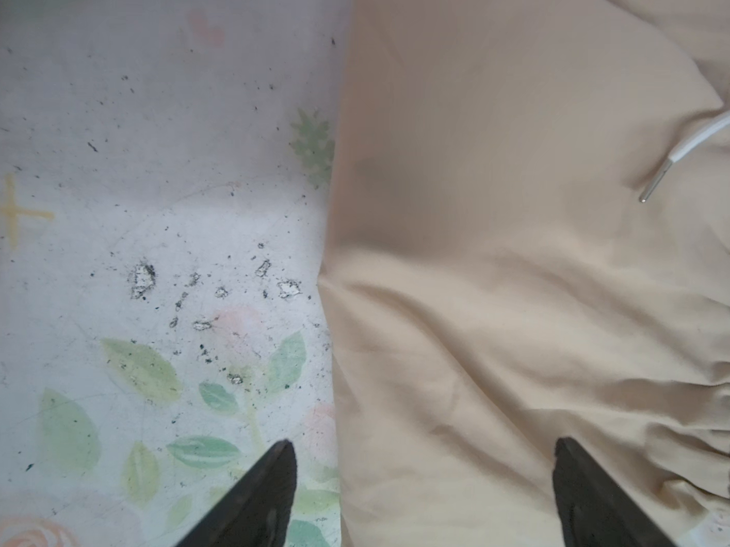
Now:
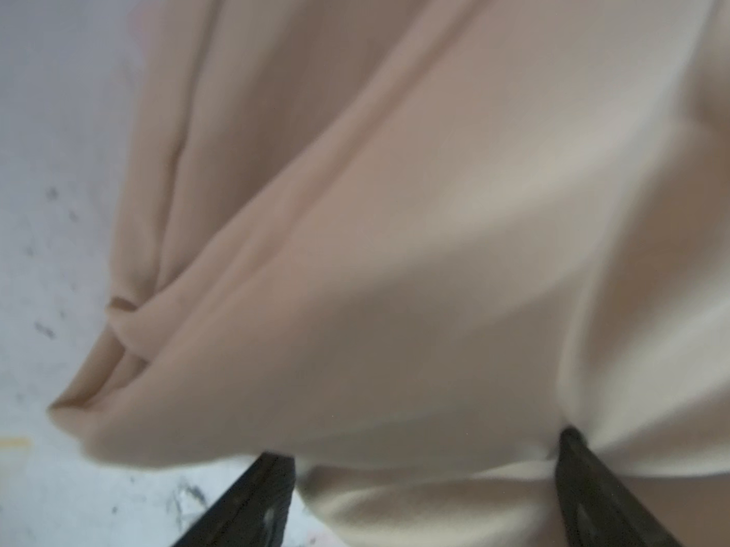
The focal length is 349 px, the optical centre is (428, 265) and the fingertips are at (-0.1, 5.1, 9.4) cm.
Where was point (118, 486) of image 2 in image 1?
[101, 257]
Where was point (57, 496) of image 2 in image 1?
[57, 257]
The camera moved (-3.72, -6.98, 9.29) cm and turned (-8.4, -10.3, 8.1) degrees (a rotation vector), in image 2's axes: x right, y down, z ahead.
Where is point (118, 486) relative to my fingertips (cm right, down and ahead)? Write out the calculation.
In image 1: (101, 257)
Lens distortion: small
Corrected for the turn = (101, 257) rotated by (8.4, 10.3, -8.1) degrees = (200, 246)
Disparity in y = 246 - 486 = -240 px
Pixels from centre = 246 - 265 = -19 px
Depth = (focal length × move down - pixels from centre × move ahead) / disparity = (349 × (-6.98) - (-19) × 9.29) / (-240) = (-2436.02 - (-176.51)) / (-240) = -2259.51 / (-240) = 9.4 cm
Right of the camera ≈ -8.4 cm
Down from the camera ≈ 5.6 cm
From the fingertips = (right, down, depth) - fingertips = (-8.4, 5.6, 9.4) - (-0.1, 5.1, 9.4) = (-8.3, 0.5, 0.0) cm
Between the fingers? no
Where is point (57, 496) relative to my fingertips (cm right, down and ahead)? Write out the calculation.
In image 1: (57, 257)
Lens distortion: small
Corrected for the turn = (57, 257) rotated by (8.4, 10.3, -8.1) degrees = (168, 251)
Disparity in y = 251 - 496 = -245 px
Pixels from centre = 251 - 265 = -14 px
Depth = (focal length × move down - pixels from centre × move ahead) / disparity = (349 × (-6.98) - (-14) × 9.29) / (-245) = (-2436.02 - (-130.06)) / (-245) = -2305.96 / (-245) = 9.4 cm
Right of the camera ≈ -10.0 cm
Down from the camera ≈ 5.9 cm
From the fingertips = (right, down, depth) - fingertips = (-10.0, 5.9, 9.4) - (-0.1, 5.1, 9.4) = (-9.9, 0.8, 0.0) cm
Between the fingers? no
